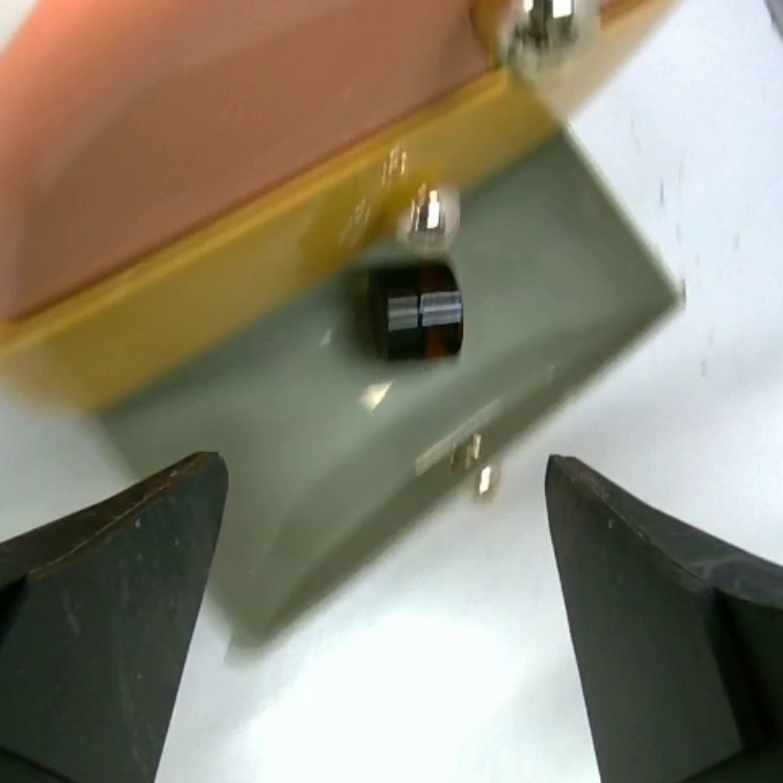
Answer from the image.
- In this wrist-cam shot, is the grey drawer located at (x=565, y=247) right of the fingers?
= yes
- whats the distance gripper tips -> the small black jar located at (x=418, y=312)
(in millimetres) Roughly is fine.
= 127
- Along the approach direction, how far must the gripper still advance to reach the grey drawer located at (x=565, y=247) in millimetres? Roughly is fine.
= 160
